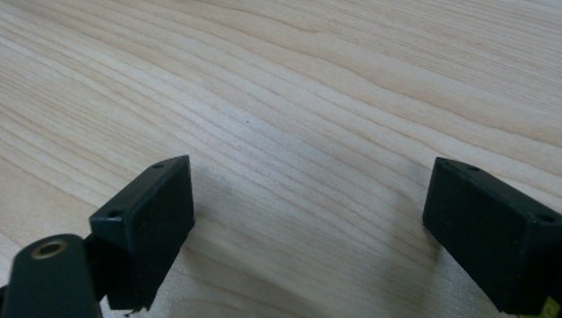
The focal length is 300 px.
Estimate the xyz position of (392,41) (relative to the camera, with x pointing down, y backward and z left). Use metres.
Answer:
(-0.056, -0.142, -0.053)

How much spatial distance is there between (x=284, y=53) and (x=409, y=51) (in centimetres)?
5.9

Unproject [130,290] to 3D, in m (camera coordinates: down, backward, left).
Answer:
(0.028, -0.062, 0.032)

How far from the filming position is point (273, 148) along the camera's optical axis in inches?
4.50

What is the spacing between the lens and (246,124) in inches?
4.69

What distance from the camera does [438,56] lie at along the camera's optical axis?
5.40 inches

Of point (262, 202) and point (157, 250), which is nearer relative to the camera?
point (157, 250)

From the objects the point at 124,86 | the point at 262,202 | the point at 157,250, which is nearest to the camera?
the point at 157,250

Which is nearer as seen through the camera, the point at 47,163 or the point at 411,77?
the point at 47,163

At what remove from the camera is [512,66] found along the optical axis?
134mm

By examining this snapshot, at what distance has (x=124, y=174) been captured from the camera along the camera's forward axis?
10.9 centimetres

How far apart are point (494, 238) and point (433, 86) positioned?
0.269ft

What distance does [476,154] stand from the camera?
0.371 ft

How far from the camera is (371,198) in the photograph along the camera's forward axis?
10.5 centimetres

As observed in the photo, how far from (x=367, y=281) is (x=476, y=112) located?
0.277 feet

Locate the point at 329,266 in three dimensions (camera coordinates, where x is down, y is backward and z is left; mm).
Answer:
(34, -94, -15)

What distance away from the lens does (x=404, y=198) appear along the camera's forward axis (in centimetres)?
10.5

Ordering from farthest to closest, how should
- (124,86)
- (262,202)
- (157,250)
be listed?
1. (124,86)
2. (262,202)
3. (157,250)

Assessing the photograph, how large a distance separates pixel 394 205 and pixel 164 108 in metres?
0.098

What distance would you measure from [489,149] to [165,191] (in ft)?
0.383

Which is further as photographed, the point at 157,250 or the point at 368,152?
the point at 368,152

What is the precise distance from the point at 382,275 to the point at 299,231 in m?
0.029

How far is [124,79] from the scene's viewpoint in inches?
5.14
